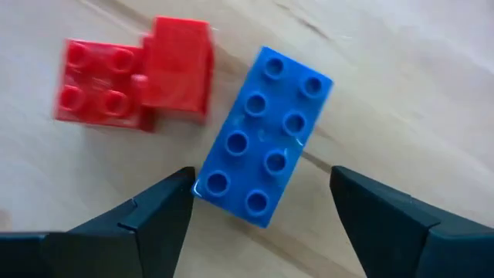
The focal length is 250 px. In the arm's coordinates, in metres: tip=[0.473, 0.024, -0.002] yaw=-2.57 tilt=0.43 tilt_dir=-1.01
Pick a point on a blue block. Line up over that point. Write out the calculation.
Blue block: pixel (268, 126)
Spot straight below the gripper: (269, 179)
Gap right in the picture ~ -0.002 m
Gap up in the picture ~ 0.020 m
Picture right, in the arm's axes = (cos(yaw), sin(yaw)) = (cos(-2.57), sin(-2.57)) = (-0.841, -0.541)
Picture up, in the arm's axes = (-sin(yaw), cos(yaw)) = (0.541, -0.841)
Move = gap right * picture right + gap up * picture up = -0.002 * (-0.841, -0.541) + 0.020 * (0.541, -0.841) = (0.013, -0.016) m
New position = tip + move = (0.473, 0.024) + (0.013, -0.016) = (0.486, 0.008) m
Length of the move = sqrt(0.013**2 + (-0.016)**2) = 0.021 m
Lined up before the move (within 0.02 m)? 0.021 >= 0.02, so no
